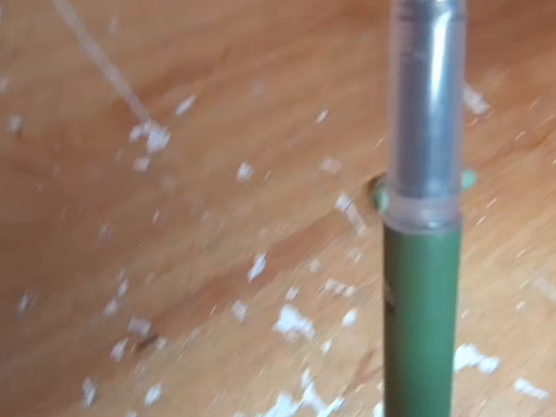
What is the true 3D distance from the surface at 65,74 to the surface at 274,53? No need to be exact. Reply in plain English.
Answer:
Around 10 cm.
Check: the surface at 274,53 nearer than 10 cm to camera? Write 1 for yes and 0 for no.
Answer:
0
Between the surface at 59,307 and the surface at 313,4, which is nearer the lens? Reply in plain English.
Answer:
The surface at 59,307 sits closer.
What's the z-distance of the surface at 123,113 from the camera? No need to be exact. Reply in plain English.
Answer:
That's 28 cm.
How distant is the surface at 221,24 from the surface at 230,408? No need to be exact. Reply in plain English.
Answer:
Somewhere around 18 cm.
What's the distance to the surface at 65,74 from the camera position? No need to be exact. Reply in plain English.
Answer:
I'd say 28 cm.
I need to know which is nearer the camera, the surface at 221,24 or the surface at 230,408. Reply in plain English.
Answer:
Closer: the surface at 230,408
What distance is there between the surface at 313,4 and the surface at 59,307? No need to be exact. Reply in plain English.
Answer:
About 19 cm apart.
